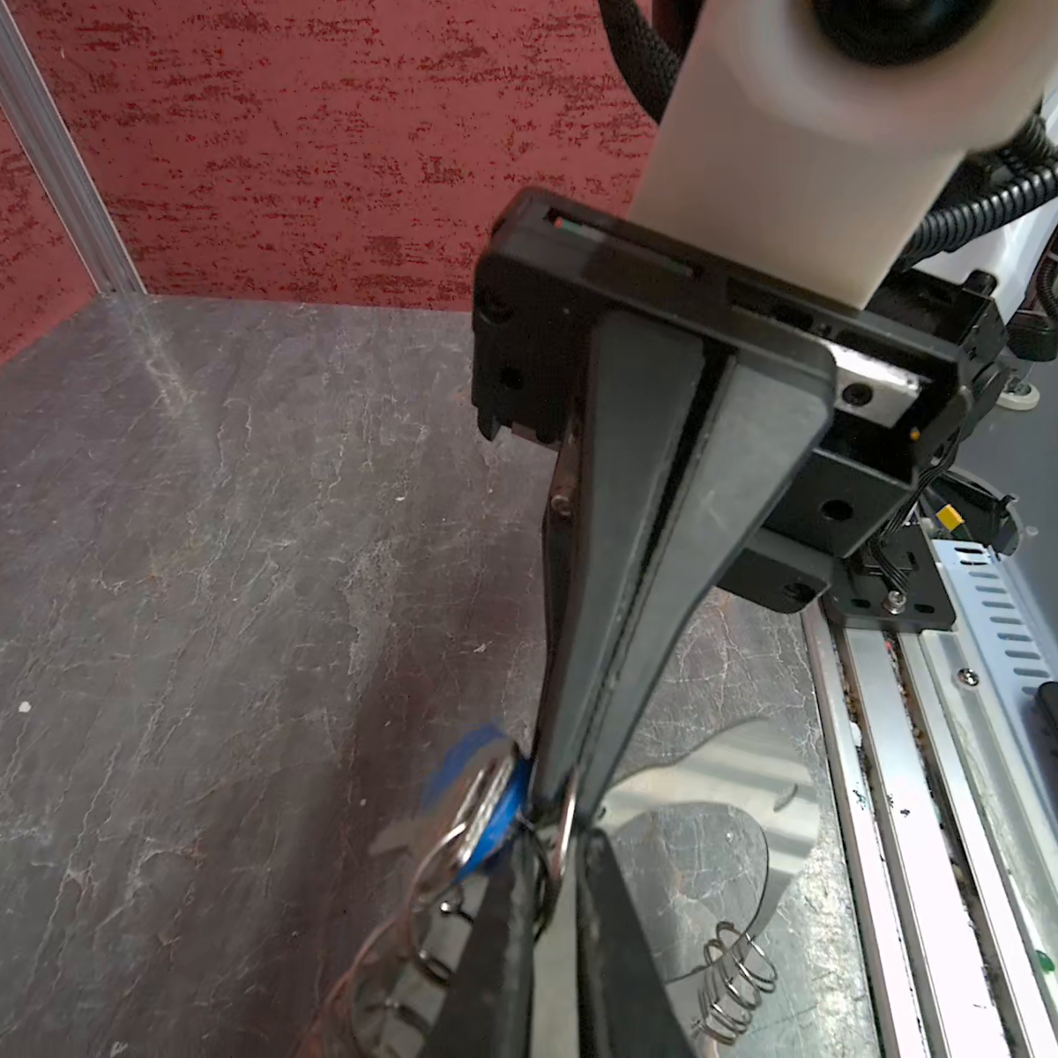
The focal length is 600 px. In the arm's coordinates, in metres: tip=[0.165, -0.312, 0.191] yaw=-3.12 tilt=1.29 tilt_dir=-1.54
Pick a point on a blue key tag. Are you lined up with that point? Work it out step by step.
Blue key tag: pixel (495, 806)
Going straight down, the gripper lands at: (557, 860)
Offset right in the picture ≈ -0.010 m
Offset up in the picture ≈ 0.006 m
Picture right, in the arm's axes = (cos(yaw), sin(yaw)) = (cos(-3.12), sin(-3.12)) = (-1.000, -0.022)
Picture up, in the arm's axes = (-sin(yaw), cos(yaw)) = (0.022, -1.000)
Move = offset right * picture right + offset up * picture up = -0.010 * (-1.000, -0.022) + 0.006 * (0.022, -1.000) = (0.010, -0.006) m
Target = tip + move = (0.165, -0.312) + (0.010, -0.006) = (0.175, -0.318) m
Length of the move = sqrt(0.010^2 + (-0.006)^2) = 0.012 m
Lined up (within 0.02 m)? 0.012 < 0.02, so yes
